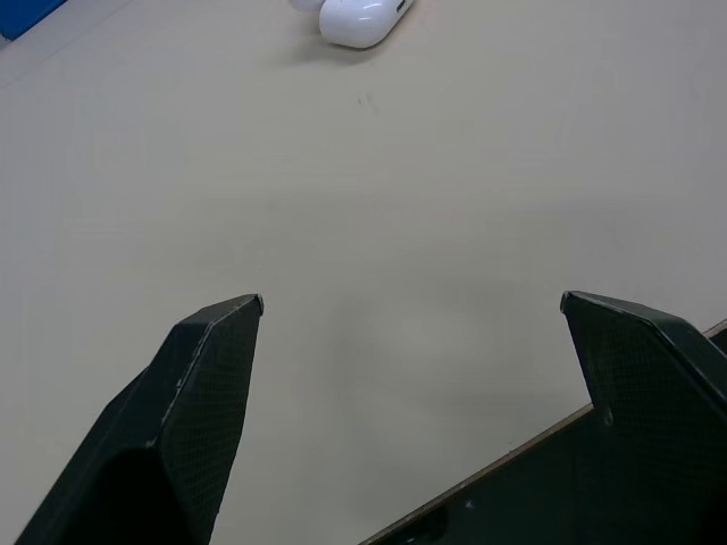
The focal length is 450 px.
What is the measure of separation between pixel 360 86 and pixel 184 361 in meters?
0.18

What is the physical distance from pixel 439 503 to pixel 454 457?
1.4cm

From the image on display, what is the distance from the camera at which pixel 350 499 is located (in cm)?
11.6

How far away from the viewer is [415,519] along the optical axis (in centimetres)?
11.8

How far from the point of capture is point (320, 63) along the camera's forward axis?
228 mm

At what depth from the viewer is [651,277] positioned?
124mm

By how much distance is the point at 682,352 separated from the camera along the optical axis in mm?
65

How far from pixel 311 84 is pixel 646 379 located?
0.660 ft

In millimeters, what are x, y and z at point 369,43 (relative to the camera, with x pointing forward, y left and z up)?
(218, -5, 114)

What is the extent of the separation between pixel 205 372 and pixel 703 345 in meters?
0.08

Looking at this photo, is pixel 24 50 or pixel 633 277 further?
pixel 24 50

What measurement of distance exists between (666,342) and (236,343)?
0.07 meters

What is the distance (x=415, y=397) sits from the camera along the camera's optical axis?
0.12m

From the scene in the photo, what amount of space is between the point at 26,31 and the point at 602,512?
0.58 metres

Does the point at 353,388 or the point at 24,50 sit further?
the point at 24,50

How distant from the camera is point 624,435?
7.5cm

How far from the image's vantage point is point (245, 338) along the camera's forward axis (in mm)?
90

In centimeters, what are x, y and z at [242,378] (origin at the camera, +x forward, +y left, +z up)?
(8.6, 2.3, -2.0)

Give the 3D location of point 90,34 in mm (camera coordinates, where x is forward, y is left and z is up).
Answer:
(366, 224, 201)

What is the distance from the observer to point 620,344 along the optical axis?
3.06 inches
